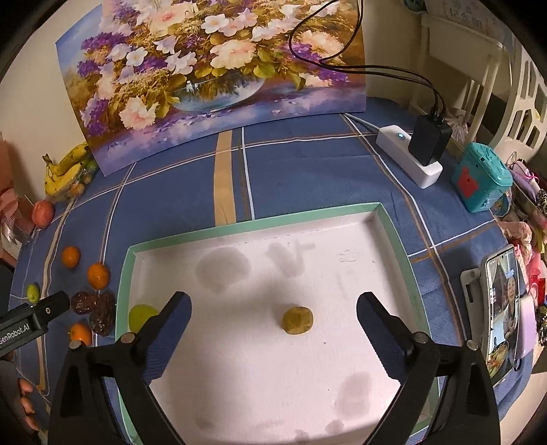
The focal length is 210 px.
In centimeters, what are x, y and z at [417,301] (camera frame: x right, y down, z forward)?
(12.8, 5.9, 14.7)

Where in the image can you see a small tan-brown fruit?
(297, 320)

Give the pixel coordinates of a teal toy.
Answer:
(480, 175)

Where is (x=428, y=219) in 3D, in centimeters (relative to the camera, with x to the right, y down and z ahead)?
(19.4, -1.9, 20.8)

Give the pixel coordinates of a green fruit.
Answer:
[142, 317]

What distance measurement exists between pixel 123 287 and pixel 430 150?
40.6 cm

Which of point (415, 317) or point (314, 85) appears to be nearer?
point (415, 317)

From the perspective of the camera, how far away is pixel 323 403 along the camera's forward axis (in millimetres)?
134

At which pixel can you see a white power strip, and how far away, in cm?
[407, 156], 24.0 cm

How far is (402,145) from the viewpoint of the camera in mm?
247

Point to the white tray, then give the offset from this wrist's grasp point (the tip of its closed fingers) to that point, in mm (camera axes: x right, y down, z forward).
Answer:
(342,262), offset (68, -9, 70)

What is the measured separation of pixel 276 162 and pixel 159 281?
0.706 feet

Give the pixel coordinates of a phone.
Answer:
[501, 308]

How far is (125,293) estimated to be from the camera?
0.184 meters

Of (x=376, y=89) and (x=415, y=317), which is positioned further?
(x=376, y=89)

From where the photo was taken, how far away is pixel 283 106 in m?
0.328

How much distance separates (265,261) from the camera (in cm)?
20.9

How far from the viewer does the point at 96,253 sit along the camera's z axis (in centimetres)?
24.3

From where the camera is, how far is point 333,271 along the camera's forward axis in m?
0.196

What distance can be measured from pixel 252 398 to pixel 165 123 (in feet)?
1.409

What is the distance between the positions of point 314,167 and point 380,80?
14.31 inches

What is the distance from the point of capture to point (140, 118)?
0.292 meters

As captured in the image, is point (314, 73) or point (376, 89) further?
point (376, 89)
